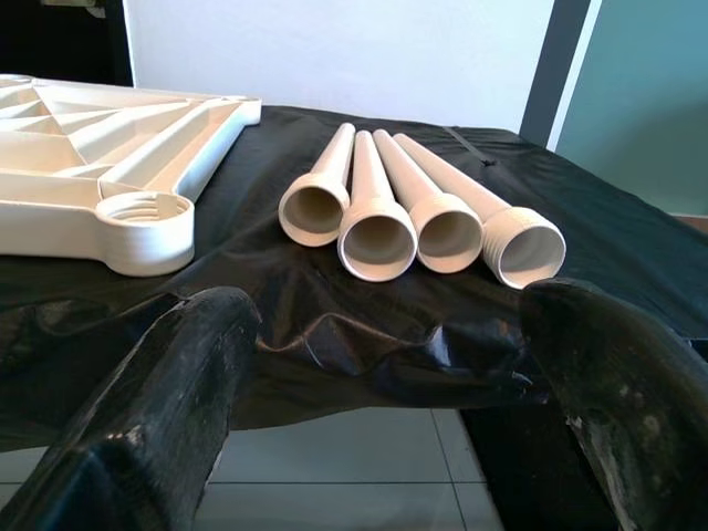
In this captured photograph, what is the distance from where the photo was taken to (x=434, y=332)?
0.209 metres

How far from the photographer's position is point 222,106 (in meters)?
0.528

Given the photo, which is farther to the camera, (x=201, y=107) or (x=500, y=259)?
(x=201, y=107)

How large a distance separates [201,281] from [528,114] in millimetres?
827

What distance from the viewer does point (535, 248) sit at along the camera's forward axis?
0.253 metres

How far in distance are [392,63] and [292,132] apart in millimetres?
391

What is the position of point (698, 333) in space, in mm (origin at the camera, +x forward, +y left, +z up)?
(239, -185, -40)

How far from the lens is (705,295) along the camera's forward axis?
27.4 centimetres

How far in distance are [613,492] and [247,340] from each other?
6.8 cm

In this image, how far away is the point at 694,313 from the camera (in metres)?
0.256

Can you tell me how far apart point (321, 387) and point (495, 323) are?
0.089 metres

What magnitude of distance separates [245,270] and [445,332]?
0.111 metres

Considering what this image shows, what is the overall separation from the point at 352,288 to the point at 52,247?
0.165m

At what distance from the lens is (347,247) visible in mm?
253

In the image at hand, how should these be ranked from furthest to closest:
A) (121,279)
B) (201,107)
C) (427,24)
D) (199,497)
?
(427,24)
(201,107)
(121,279)
(199,497)

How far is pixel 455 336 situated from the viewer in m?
0.211

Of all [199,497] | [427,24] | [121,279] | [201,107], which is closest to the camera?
[199,497]

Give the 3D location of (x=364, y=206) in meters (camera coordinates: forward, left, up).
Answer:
(0.247, -0.006, 0.029)

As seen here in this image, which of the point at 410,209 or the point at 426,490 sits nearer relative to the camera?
the point at 410,209

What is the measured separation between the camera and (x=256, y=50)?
2.791 feet

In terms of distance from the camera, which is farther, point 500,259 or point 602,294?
point 500,259

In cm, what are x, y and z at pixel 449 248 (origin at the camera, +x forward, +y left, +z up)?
(26.3, -5.6, 0.6)

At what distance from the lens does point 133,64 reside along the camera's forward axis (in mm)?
859
